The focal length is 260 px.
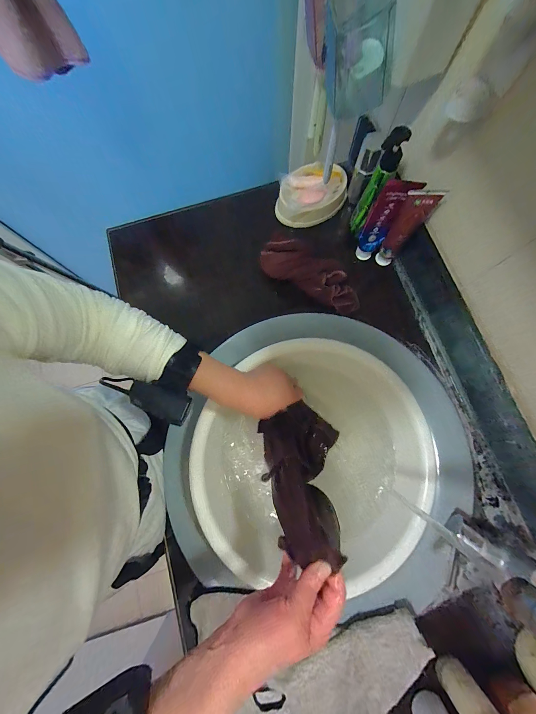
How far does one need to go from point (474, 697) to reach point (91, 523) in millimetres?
499

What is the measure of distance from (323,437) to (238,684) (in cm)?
30.9

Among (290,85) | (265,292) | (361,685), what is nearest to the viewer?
(361,685)

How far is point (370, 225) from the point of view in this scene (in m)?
0.431

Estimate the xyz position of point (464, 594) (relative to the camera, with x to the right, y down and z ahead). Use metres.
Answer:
(0.293, 0.354, 0.384)

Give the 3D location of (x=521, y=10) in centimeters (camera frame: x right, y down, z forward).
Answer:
(21.8, -29.9, 22.2)

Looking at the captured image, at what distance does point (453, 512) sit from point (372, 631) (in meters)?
0.199

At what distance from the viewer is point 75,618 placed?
20.0 cm

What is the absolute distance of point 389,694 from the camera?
34.6cm

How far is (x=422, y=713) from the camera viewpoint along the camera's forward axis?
341mm

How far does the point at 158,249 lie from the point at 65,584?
673 millimetres

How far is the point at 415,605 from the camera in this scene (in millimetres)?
375

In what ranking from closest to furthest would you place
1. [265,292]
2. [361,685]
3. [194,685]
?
[194,685] < [361,685] < [265,292]

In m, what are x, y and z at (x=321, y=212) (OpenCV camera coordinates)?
(0.105, -0.283, 0.504)

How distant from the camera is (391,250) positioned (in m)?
0.456

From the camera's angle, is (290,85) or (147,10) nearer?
(147,10)

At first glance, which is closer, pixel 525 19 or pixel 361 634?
pixel 525 19

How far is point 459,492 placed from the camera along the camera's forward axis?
0.404 meters

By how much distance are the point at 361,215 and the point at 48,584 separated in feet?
1.957

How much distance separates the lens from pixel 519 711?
0.329 meters

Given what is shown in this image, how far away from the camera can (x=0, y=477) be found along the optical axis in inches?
6.72

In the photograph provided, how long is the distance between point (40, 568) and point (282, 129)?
0.878 m

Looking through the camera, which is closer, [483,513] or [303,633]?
[303,633]
